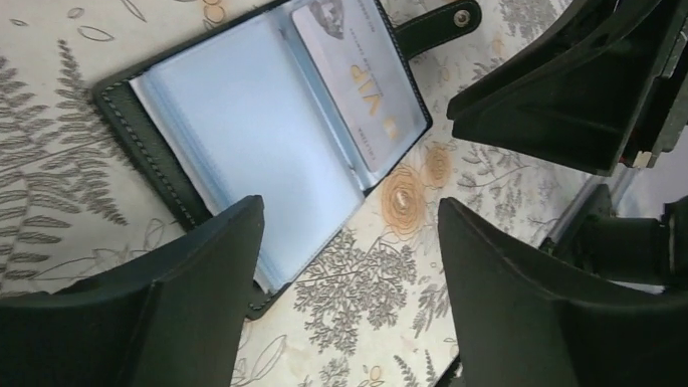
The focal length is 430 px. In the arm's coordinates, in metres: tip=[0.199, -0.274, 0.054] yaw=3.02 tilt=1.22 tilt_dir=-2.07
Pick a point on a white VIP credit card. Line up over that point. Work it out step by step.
White VIP credit card: at (338, 24)
Going straight down, the gripper lands at: (282, 208)
Gap right in the image ≈ 0.026 m
Gap up in the image ≈ 0.089 m
Image right, in the arm's axes = (cos(yaw), sin(yaw)) = (cos(3.02), sin(3.02)) = (-0.993, 0.121)
Image up, in the arm's axes = (-sin(yaw), cos(yaw)) = (-0.121, -0.993)
Move = gap right × image right + gap up × image up = 0.026 × (-0.993, 0.121) + 0.089 × (-0.121, -0.993) = (-0.037, -0.085) m
Target = tip + move = (0.199, -0.274) + (-0.037, -0.085) = (0.162, -0.359) m
Distance to move = √((-0.037)² + (-0.085)²) = 0.093 m
Lined up already (within 0.02 m)? 0.093 ≥ 0.02, so no
